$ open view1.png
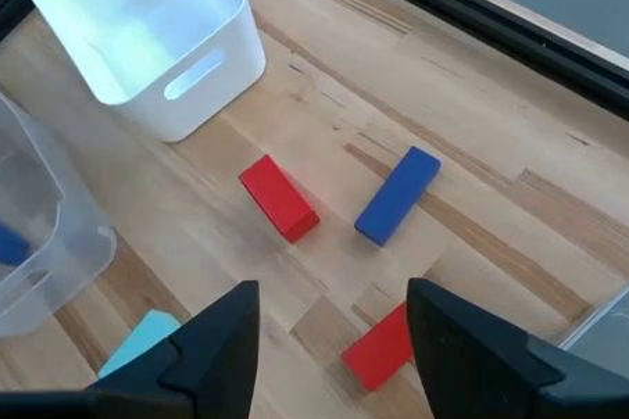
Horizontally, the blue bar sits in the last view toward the right.
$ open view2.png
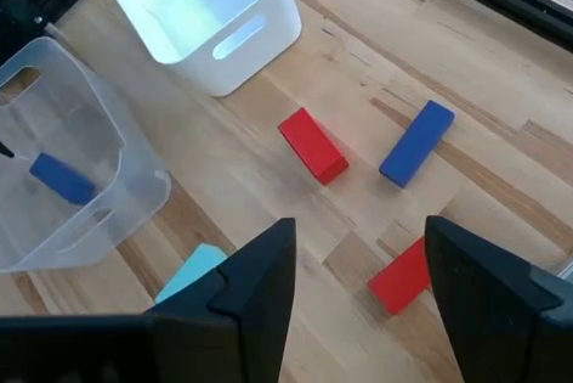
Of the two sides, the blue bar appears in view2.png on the right.
